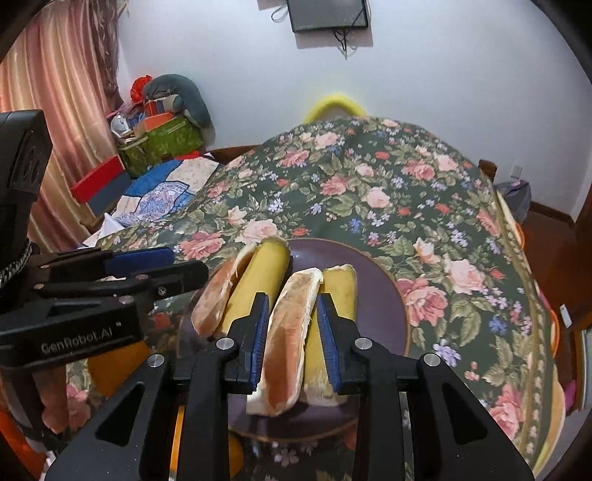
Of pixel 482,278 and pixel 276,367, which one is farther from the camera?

pixel 482,278

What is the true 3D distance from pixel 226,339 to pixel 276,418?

9.3 cm

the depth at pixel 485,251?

21.2 cm

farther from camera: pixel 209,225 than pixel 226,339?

yep

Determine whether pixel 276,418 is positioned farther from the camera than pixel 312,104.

nope

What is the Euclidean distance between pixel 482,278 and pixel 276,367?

23.7 cm

